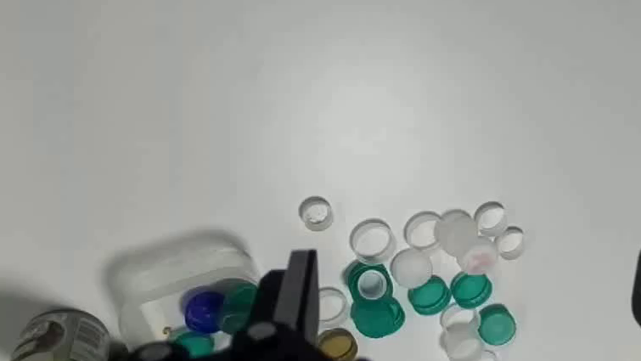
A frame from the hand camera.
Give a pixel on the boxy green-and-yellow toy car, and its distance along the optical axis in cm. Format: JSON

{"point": null, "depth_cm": null}

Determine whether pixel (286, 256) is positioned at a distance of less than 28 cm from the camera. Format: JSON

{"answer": false}

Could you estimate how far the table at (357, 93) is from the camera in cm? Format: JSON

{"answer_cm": 46.7}

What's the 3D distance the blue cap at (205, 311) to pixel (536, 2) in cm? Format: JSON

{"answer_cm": 38.0}

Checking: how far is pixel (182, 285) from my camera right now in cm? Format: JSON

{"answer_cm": 51.4}

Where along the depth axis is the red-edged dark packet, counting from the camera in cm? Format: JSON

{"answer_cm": null}

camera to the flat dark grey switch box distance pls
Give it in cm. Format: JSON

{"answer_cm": null}

